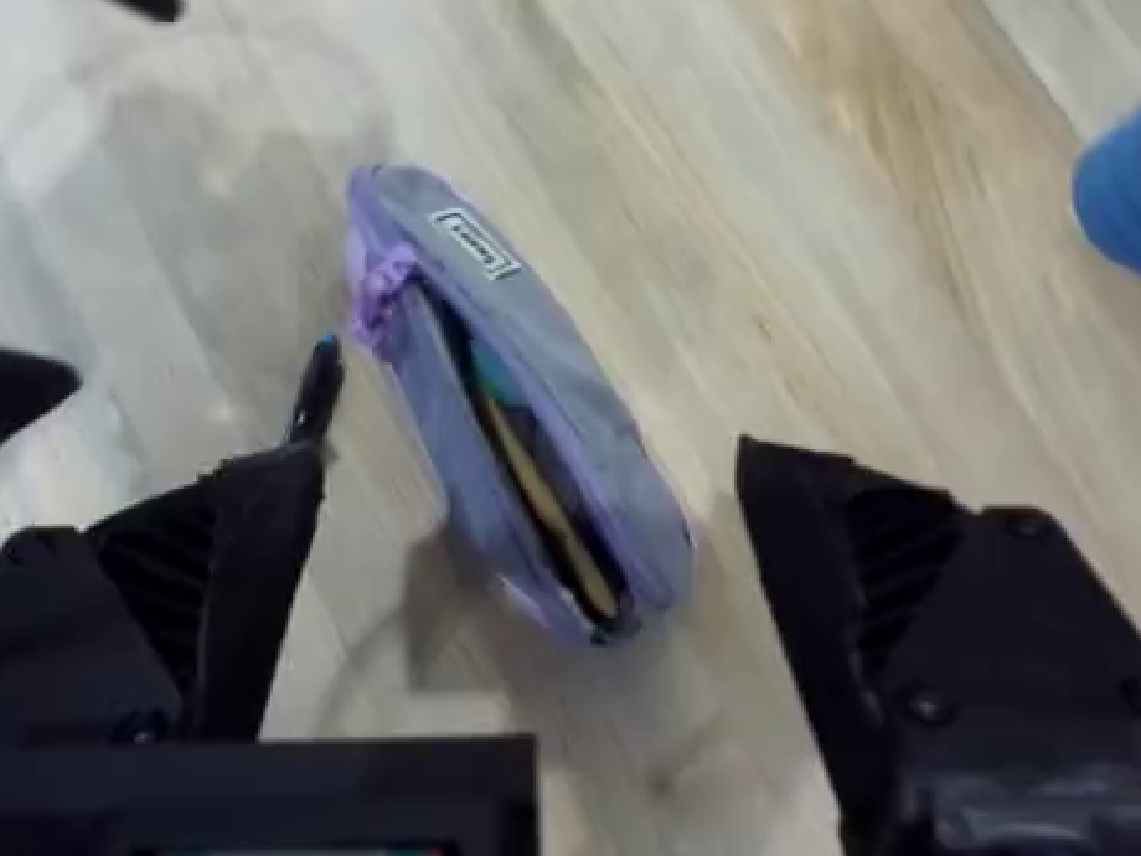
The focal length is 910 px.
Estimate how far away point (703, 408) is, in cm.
41.6
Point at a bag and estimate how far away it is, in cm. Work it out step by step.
Location: (564, 512)
Edge pixels: (384, 167), (625, 634)
Apparent size = sqrt((625 - 384)**2 + (634 - 167)**2) = 526 px
Physical size ~ 21.7 cm
Depth = focal length * physical size / apparent size = 910 * 21.7 / 526 = 37.5 cm
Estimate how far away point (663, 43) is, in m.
0.443
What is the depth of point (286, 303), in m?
0.437
